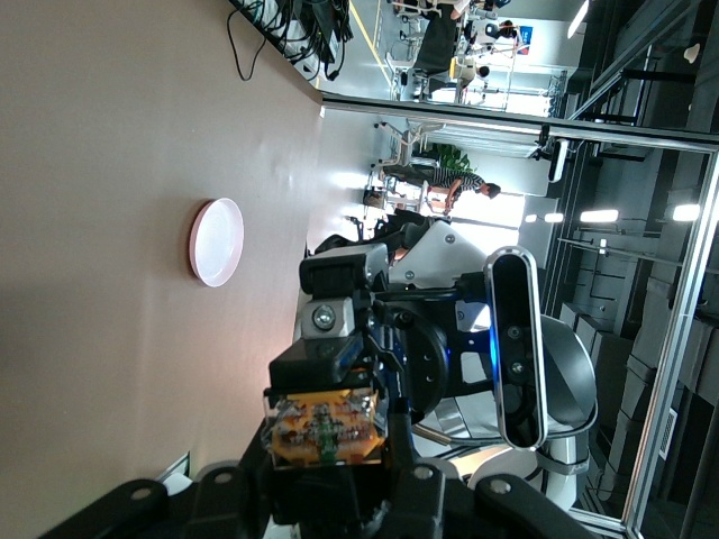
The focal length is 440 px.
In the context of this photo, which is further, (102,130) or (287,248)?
(287,248)

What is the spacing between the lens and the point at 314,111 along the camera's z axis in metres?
1.366

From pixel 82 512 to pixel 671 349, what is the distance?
1496 mm

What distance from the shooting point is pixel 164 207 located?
0.737 meters

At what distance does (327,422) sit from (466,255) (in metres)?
0.228

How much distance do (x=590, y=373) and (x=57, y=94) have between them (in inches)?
25.57

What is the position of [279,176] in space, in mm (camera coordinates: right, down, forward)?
(-228, -265, 1184)

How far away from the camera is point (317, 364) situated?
136 mm

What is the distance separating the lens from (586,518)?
54.66 inches

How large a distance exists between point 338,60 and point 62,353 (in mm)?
1200

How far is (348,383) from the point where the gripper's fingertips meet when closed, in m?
0.041

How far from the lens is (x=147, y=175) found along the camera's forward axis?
68.4cm

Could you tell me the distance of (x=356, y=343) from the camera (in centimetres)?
16.4

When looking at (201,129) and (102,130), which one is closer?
(102,130)

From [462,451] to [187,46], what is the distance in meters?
0.751

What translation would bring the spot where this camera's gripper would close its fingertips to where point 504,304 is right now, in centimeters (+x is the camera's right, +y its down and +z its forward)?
(9.1, -4.5, 8.2)

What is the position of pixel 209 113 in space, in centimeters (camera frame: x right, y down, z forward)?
(-28.9, -30.2, 81.6)

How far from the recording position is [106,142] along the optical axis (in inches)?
23.31

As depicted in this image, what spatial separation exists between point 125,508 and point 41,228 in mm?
542

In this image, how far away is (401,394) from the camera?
0.192 m

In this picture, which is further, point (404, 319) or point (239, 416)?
point (239, 416)

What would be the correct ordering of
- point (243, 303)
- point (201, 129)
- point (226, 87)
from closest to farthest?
point (201, 129) < point (226, 87) < point (243, 303)

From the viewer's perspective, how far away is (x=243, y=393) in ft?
3.922

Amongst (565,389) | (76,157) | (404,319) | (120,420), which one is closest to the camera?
(404,319)

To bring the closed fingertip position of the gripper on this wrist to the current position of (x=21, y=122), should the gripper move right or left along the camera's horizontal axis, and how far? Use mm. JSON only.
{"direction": "left", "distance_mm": 366}

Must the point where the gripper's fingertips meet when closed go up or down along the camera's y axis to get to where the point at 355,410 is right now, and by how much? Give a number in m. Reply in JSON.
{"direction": "up", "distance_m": 0.021}

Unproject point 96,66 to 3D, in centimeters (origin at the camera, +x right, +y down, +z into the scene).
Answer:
(-34.4, -26.8, 55.6)
